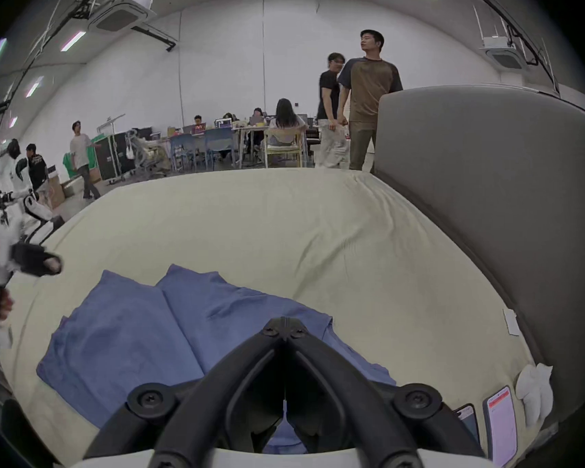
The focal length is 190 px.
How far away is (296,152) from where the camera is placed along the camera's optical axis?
9.356 feet

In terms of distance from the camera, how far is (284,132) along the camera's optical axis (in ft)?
8.27

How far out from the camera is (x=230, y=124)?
3371 mm

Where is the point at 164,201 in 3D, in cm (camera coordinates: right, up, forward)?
(-59.2, 15.3, 76.8)

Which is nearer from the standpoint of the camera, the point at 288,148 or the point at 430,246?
the point at 430,246

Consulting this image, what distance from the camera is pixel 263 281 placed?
38.0cm

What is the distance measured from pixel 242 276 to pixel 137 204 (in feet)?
2.69

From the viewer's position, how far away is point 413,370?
0.689 ft

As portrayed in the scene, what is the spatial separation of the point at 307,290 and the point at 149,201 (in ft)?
2.95

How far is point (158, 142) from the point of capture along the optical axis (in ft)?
10.48

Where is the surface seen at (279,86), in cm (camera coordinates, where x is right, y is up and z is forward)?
(-32.4, 423.1, 456.7)

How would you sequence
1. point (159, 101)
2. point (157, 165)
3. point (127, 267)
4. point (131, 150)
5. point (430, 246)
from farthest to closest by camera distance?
point (159, 101) → point (157, 165) → point (131, 150) → point (430, 246) → point (127, 267)

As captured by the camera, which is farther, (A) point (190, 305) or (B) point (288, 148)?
(B) point (288, 148)

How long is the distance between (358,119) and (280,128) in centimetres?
128.9

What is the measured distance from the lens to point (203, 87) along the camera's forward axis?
170.57 inches

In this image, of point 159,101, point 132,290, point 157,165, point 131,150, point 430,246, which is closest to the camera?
point 132,290

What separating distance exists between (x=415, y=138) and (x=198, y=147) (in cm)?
361.3

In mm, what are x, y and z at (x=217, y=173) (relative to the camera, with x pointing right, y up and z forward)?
(-472, 385, 1141)

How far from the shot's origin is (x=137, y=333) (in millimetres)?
234

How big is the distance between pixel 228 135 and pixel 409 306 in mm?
3211

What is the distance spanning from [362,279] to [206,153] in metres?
3.17

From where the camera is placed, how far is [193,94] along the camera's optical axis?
442.1 centimetres

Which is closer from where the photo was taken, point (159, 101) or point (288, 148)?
point (288, 148)
